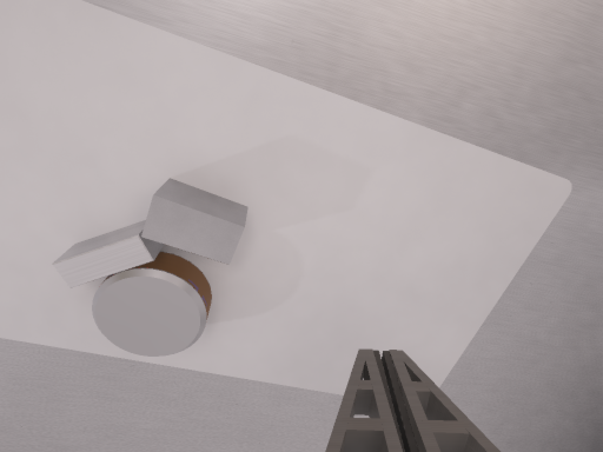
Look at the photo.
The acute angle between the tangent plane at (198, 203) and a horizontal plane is 90 degrees.
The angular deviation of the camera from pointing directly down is 25 degrees.
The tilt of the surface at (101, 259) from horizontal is 0 degrees.
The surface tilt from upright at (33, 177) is 90 degrees.
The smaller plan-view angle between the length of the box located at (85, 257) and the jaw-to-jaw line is 19 degrees.
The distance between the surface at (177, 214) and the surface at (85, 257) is 7.7 centimetres.
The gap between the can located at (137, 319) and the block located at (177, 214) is 2.6 centimetres.
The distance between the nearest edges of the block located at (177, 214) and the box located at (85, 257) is 0.5 centimetres.
